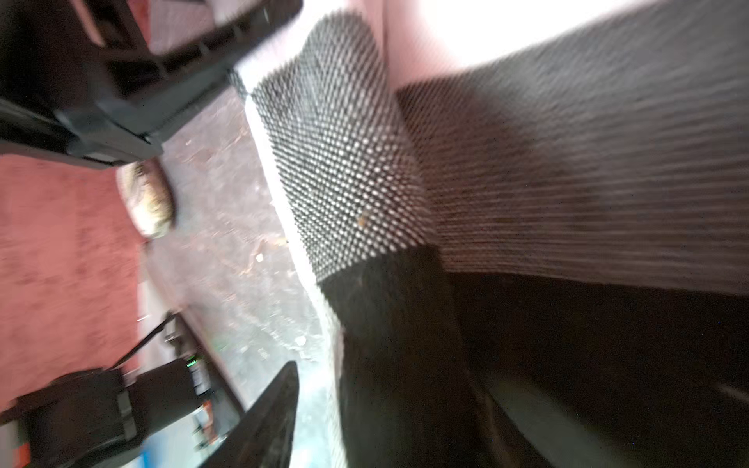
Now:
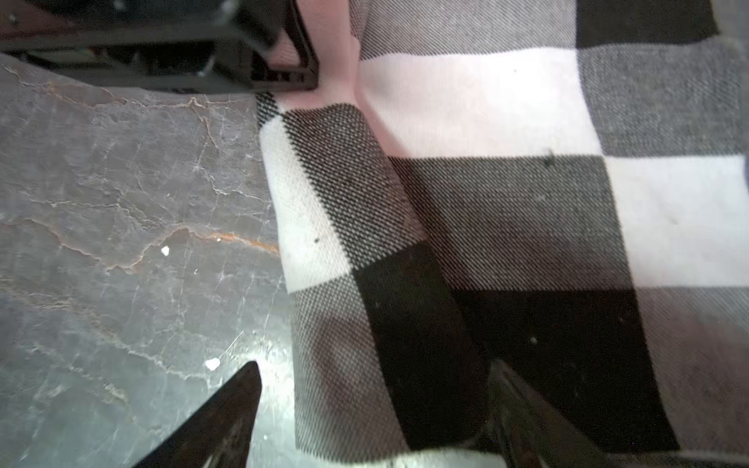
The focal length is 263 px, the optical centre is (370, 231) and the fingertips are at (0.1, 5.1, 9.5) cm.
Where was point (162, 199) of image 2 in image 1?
[248, 219]
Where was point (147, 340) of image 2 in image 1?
[267, 321]
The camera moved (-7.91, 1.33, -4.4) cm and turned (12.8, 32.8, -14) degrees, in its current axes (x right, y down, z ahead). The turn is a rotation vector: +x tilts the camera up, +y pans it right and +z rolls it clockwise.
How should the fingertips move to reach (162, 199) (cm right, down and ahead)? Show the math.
Match in image 1: (248, 219)
Lens distortion: small
With the camera's turn undone = (248, 219) rotated by (-12.8, -32.8, 14) degrees = (-39, 215)
Disparity in x = -39 - 162 = -201 px
Pixels from centre = -39 - 370 = -409 px
Depth = (focal length * move right - pixels from centre * move ahead) / disparity = (263 * (-7.91) - (-409) * (-4.4)) / (-201) = (-2080.33 - 1799.6) / (-201) = -3879.93 / (-201) = 19.3 cm
Right of the camera ≈ -15.3 cm
Down from the camera ≈ -2.2 cm
Offset = (right, down, depth) - fingertips = (-15.3, -2.2, 19.3) - (0.1, 5.1, 9.5) = (-15.4, -7.3, 9.8) cm
Is that point where the fingertips would close? no
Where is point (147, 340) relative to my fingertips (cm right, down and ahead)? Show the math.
Match in image 1: (267, 321)
Lens distortion: small
With the camera's turn undone = (267, 321) rotated by (-12.8, -32.8, 14) degrees = (-97, 407)
Disparity in x = -97 - 147 = -244 px
Pixels from centre = -97 - 370 = -467 px
Depth = (focal length * move right - pixels from centre * move ahead) / disparity = (263 * (-7.91) - (-467) * (-4.4)) / (-244) = (-2080.33 - 2054.8) / (-244) = -4135.13 / (-244) = 16.9 cm
Right of the camera ≈ -14.4 cm
Down from the camera ≈ 6.6 cm
Offset = (right, down, depth) - fingertips = (-14.4, 6.6, 16.9) - (0.1, 5.1, 9.5) = (-14.5, 1.5, 7.4) cm
Is that point where the fingertips would close? no
